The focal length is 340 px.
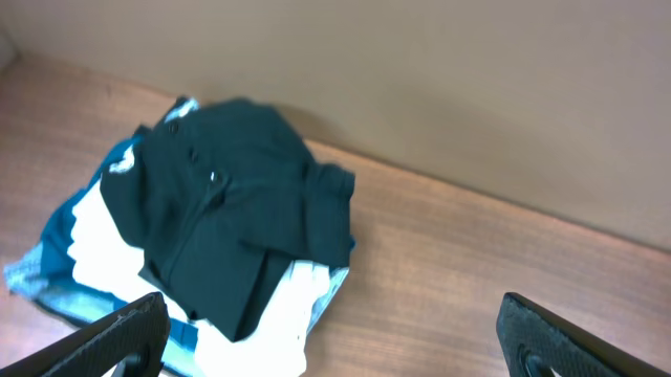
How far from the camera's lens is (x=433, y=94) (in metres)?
0.384

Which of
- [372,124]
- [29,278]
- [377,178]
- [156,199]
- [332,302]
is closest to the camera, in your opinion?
[156,199]

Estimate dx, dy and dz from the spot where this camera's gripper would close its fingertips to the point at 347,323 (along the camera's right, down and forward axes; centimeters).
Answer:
(1.5, 13.0, 31.9)

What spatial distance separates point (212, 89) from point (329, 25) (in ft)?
0.723

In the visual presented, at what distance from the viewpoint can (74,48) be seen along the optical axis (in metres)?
0.474

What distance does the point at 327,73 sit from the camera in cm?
39.7

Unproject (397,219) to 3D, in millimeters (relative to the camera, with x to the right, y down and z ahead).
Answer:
(88, 43, 490)

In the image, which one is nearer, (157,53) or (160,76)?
(157,53)

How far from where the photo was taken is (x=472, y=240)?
49.6 cm

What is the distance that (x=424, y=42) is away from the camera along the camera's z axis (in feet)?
1.079

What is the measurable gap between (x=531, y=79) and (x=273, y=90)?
0.299 metres

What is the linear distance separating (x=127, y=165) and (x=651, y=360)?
0.682 meters

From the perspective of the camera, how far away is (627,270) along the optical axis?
51.9cm

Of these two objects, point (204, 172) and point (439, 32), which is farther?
point (439, 32)

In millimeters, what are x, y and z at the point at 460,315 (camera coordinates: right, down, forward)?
(163, 165, 442)

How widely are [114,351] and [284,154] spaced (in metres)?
0.248

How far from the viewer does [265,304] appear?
27.3 centimetres

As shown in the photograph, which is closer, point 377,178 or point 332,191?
point 332,191

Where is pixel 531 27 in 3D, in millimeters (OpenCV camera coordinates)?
(168, -139, 290)

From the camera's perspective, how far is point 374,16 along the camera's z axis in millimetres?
317

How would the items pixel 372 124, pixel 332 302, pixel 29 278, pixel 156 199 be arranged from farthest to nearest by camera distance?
pixel 372 124 > pixel 332 302 > pixel 29 278 > pixel 156 199

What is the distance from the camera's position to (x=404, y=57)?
1.146 feet

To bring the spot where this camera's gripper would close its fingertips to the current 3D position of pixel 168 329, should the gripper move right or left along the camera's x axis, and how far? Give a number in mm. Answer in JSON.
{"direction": "left", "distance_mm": 47}

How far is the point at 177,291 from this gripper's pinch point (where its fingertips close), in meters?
0.192

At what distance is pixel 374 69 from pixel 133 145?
261 millimetres

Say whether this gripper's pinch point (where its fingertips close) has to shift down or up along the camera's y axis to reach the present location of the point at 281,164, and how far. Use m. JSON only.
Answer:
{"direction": "up", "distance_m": 0.055}

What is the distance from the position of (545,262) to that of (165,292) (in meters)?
0.504
